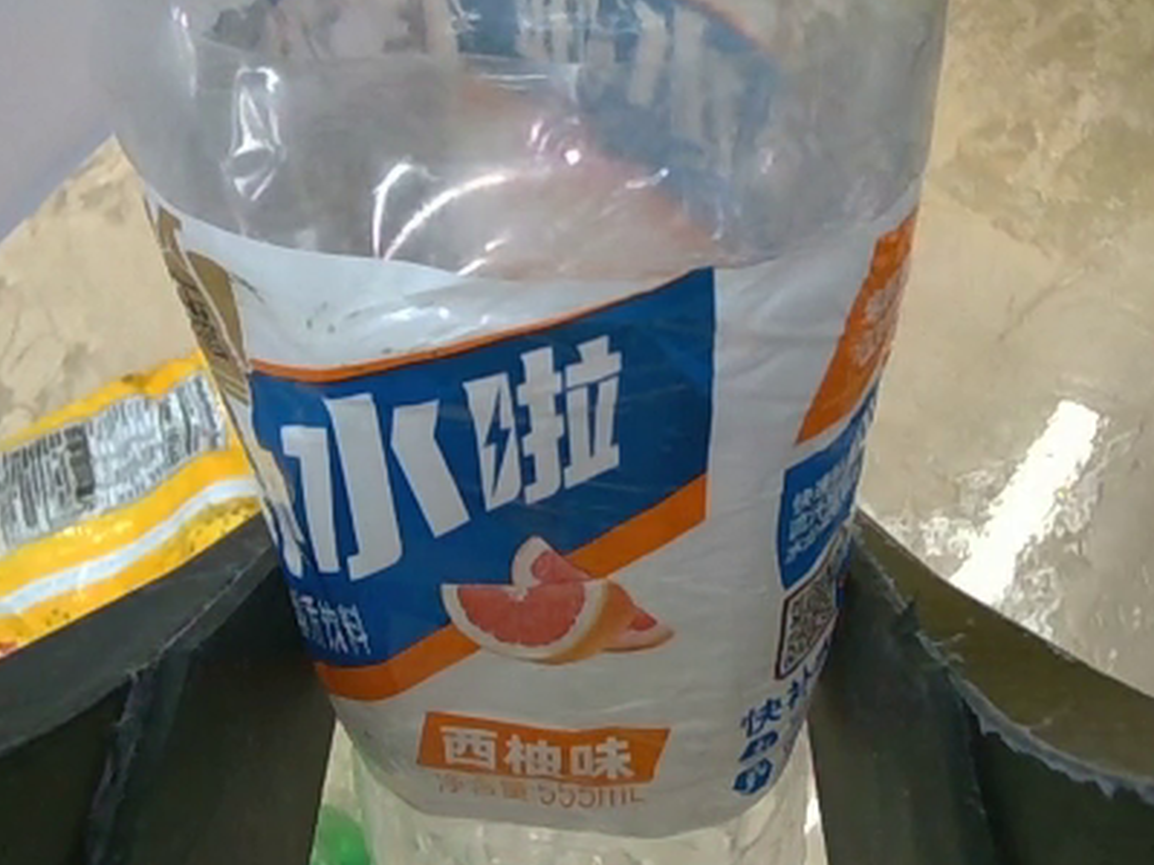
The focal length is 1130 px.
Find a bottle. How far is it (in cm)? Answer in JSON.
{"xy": [545, 276], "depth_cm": 7.6}
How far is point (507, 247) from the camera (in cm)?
7.7
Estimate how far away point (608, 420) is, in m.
0.082
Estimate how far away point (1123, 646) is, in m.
0.363
